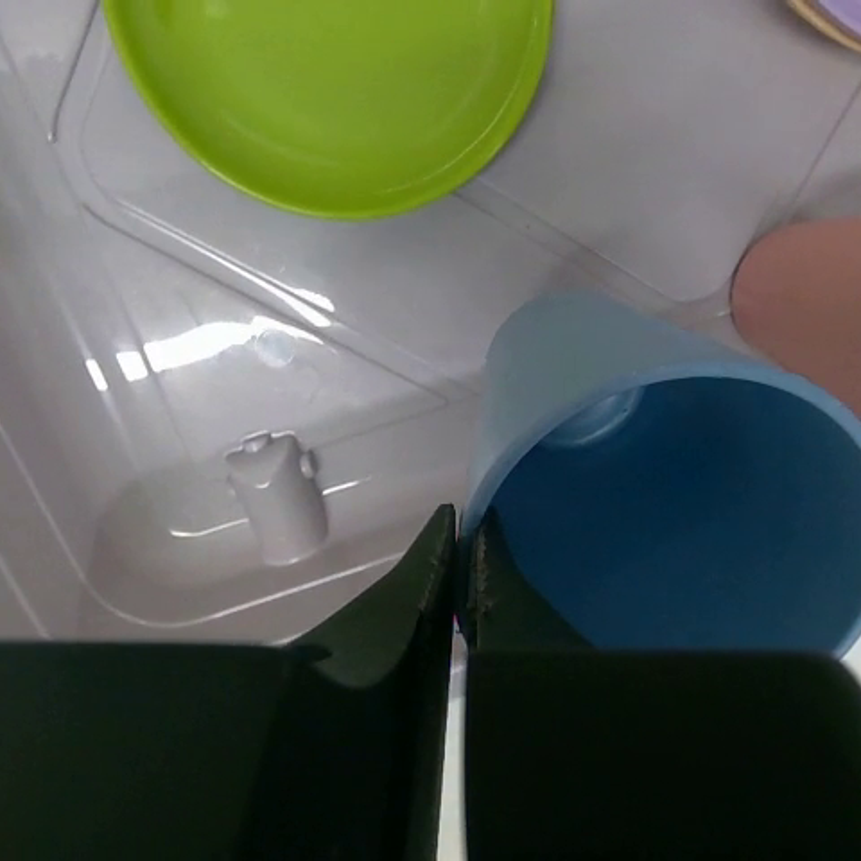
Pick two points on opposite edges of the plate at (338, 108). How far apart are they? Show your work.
Physical size ≈ 13.0 cm
Opposite edges: (151, 109), (526, 109)
Apparent size = 526 - 151 = 375 px
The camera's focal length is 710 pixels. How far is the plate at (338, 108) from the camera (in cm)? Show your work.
Distance = focal length * physical size / apparent size = 710 * 13.0 / 375 = 24.6 cm
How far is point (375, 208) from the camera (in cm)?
26.0
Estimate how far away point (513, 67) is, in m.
0.258
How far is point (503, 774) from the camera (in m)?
0.031
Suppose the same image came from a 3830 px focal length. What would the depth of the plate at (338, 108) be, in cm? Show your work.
Distance = focal length * physical size / apparent size = 3830 * 13.0 / 375 = 132.8 cm
